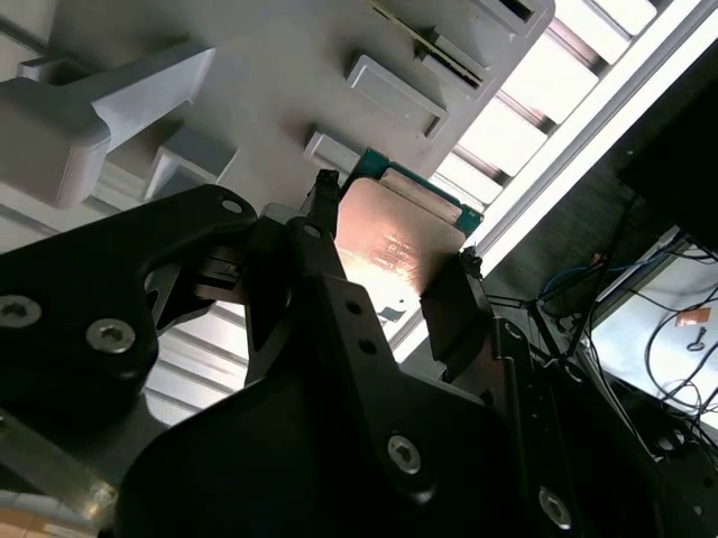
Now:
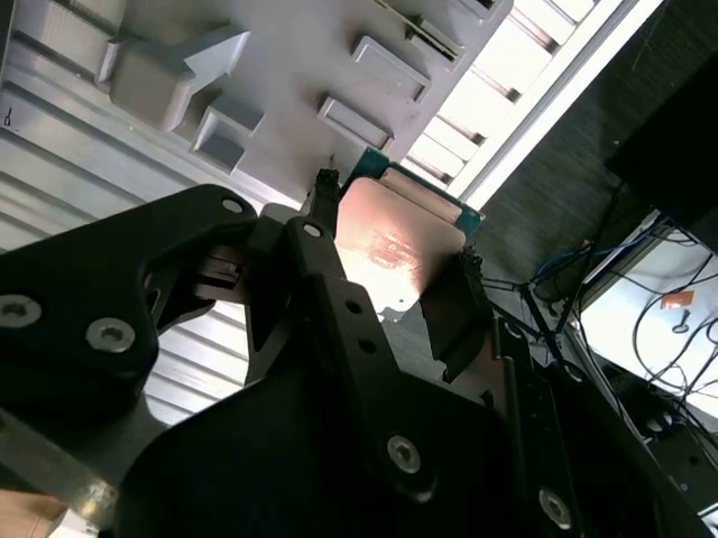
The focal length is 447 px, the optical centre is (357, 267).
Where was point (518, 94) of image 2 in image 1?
[554, 125]
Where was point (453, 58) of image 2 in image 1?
[478, 85]
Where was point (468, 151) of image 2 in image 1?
[490, 193]
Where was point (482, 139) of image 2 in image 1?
[508, 179]
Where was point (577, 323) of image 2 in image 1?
[587, 340]
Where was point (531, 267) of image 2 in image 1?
[538, 282]
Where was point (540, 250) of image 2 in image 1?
[548, 264]
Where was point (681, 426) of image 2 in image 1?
[694, 445]
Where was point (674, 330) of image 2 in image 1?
[689, 347]
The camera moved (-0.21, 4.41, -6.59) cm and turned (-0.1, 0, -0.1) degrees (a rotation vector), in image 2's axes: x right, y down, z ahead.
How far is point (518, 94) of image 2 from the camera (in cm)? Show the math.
Same point in image 1: (554, 125)
Lens distortion: small
With the camera's turn undone = (554, 125) rotated by (0.1, 0, 0.1) degrees = (554, 124)
Disparity in x = 554 − 518 = 36 px
Pixels from centre = 554 − 357 = 197 px
Depth = (focal length × move right − pixels from centre × move ahead) ÷ disparity = (447 × (-0.21) − 197 × (-6.59)) ÷ 36 = (-93.87 − (-1298.23)) ÷ 36 = 1204.36 ÷ 36 = 33.5 cm
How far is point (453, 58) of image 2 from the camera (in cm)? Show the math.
Same point in image 1: (478, 85)
Lens distortion: small
With the camera's turn undone = (478, 85) rotated by (0.1, 0, 0.1) degrees = (478, 84)
Disparity in y = 84 − 58 = 26 px
Pixels from centre = 84 − 267 = -183 px
Depth = (focal length × move down − pixels from centre × move ahead) ÷ disparity = (447 × 4.41 − (-183) × (-6.59)) ÷ 26 = (1971.27 − 1205.97) ÷ 26 = 765.3 ÷ 26 = 29.4 cm
